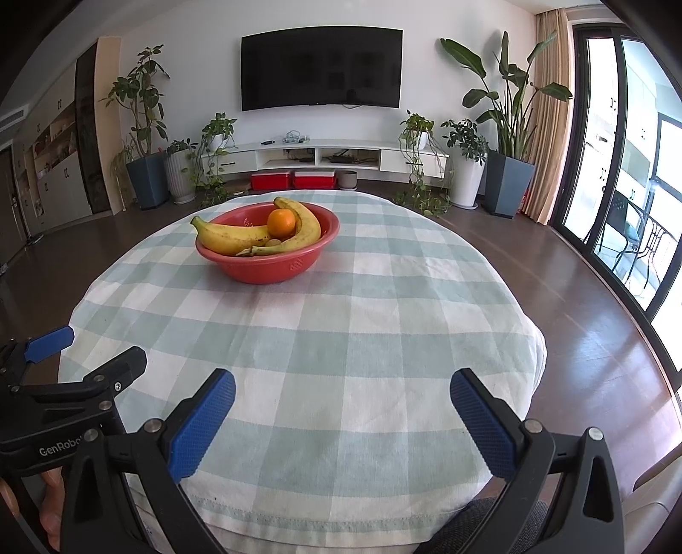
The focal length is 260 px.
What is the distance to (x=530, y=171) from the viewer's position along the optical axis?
156.9cm

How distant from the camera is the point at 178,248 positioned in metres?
0.372

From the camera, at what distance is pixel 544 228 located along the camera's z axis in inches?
72.93

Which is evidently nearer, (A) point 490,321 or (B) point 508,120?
(A) point 490,321

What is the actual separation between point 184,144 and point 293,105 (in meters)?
1.031

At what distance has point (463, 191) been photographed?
1.839 meters

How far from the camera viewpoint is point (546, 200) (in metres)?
1.731

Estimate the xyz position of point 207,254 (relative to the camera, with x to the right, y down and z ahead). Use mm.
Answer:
(-150, -47, 262)

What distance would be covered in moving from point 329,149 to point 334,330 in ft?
6.963

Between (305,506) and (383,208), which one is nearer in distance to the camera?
(305,506)

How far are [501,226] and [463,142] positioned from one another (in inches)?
28.69

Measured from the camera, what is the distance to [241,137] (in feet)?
6.320

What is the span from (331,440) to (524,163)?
2.343 metres

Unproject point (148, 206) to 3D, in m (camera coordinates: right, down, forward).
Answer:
(-1.933, -0.905, 1.965)

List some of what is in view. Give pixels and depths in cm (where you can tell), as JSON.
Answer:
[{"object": "dark wall-mounted television", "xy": [321, 66]}, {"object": "low white media shelf", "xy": [323, 157], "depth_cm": 198.5}]

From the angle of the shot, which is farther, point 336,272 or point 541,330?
point 541,330

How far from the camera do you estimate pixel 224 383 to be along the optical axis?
9.8cm

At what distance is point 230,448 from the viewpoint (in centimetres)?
15.0
